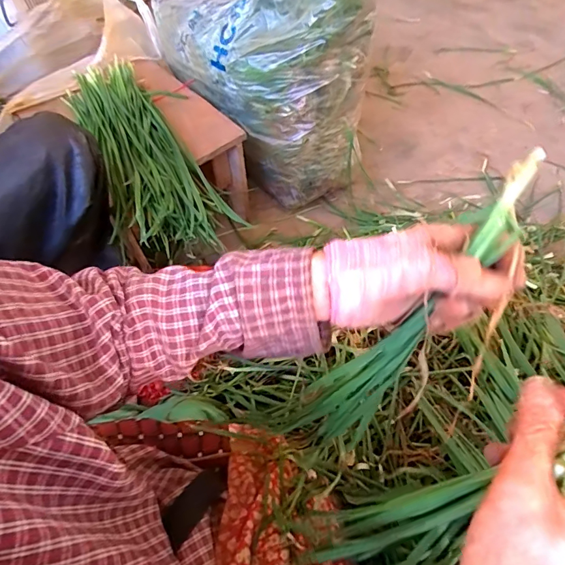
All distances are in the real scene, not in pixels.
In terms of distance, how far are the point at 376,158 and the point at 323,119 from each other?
14.04 inches

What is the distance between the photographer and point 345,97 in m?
0.862

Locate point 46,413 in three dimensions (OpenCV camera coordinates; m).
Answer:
(-0.130, 0.073, 0.225)

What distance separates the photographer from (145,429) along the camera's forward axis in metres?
0.519

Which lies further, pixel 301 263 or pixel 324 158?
pixel 324 158

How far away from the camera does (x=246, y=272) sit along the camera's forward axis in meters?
0.307

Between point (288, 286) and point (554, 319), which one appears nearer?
point (288, 286)

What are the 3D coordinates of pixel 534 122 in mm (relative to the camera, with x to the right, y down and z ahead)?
(775, -491, 1254)

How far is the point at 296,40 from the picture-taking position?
724 millimetres

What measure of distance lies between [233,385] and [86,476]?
0.472m

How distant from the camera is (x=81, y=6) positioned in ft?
3.312

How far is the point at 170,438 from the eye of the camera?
0.512 meters

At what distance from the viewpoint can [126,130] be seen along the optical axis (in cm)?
76.4

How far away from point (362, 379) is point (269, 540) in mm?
193

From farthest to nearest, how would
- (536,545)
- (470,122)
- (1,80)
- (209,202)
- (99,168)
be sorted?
(470,122)
(1,80)
(209,202)
(99,168)
(536,545)

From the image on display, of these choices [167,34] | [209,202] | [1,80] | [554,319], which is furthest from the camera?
[1,80]

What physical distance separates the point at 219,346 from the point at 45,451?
14.2 centimetres

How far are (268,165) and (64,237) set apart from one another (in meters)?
0.507

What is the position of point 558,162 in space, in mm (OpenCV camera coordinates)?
(771, -335, 1138)

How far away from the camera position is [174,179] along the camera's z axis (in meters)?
0.705

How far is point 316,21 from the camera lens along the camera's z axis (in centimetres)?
69.7

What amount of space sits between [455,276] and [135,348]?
9.81 inches
